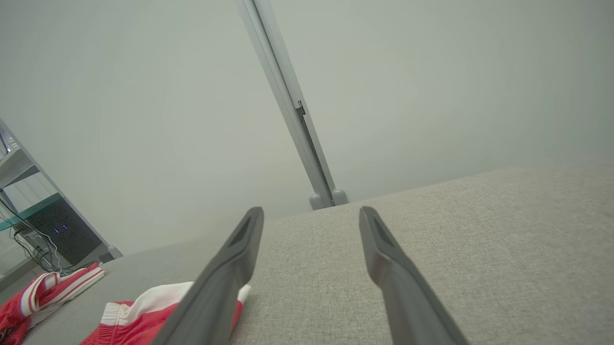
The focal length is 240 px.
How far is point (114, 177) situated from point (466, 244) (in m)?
1.048

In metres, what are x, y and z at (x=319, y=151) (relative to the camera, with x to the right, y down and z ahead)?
(0.038, -0.114, 0.654)

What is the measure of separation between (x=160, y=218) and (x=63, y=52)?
0.585 metres

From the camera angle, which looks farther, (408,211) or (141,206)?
(141,206)

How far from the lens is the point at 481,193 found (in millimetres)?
276

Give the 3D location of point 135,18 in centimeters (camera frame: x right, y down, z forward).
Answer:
(-42.2, -43.4, 56.4)

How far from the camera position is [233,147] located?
0.695 m

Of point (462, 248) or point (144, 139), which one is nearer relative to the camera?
point (462, 248)

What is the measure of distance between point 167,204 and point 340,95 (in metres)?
0.714

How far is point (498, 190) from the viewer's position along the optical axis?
26.8cm

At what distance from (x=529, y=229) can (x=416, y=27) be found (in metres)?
0.460

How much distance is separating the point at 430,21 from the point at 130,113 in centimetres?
82.0

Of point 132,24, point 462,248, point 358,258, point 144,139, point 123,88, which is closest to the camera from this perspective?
point 462,248

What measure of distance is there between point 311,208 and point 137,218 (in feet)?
2.305

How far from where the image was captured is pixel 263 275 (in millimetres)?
276

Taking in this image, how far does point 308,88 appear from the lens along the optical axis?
57.3 centimetres

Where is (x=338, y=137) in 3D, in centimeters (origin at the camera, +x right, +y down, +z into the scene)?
(8.7, -14.5, 62.2)

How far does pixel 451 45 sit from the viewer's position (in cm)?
47.4

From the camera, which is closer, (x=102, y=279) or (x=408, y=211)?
(x=408, y=211)

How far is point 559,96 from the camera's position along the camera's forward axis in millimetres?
476

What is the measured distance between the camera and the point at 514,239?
0.199m

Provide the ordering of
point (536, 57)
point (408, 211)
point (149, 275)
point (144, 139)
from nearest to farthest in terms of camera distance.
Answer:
point (408, 211) < point (149, 275) < point (536, 57) < point (144, 139)

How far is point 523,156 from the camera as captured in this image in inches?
21.73
